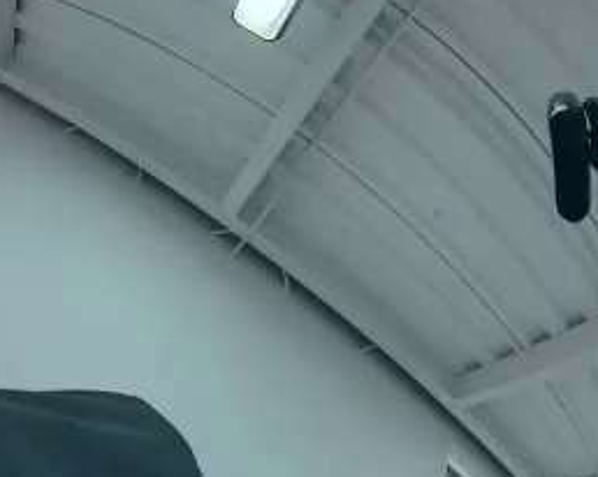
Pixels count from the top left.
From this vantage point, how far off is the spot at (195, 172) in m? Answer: 2.07 m.
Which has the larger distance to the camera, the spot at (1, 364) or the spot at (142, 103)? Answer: The spot at (142, 103), I'd say.
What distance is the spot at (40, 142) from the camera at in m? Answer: I'd say 1.81 m.
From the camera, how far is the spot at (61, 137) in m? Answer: About 1.94 m from the camera.
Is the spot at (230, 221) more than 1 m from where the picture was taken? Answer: yes
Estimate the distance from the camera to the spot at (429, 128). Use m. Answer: 1.72 m from the camera.
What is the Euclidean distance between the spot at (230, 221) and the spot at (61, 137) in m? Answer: Looks like 1.24 m.
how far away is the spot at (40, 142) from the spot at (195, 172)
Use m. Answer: The distance is about 1.01 m.
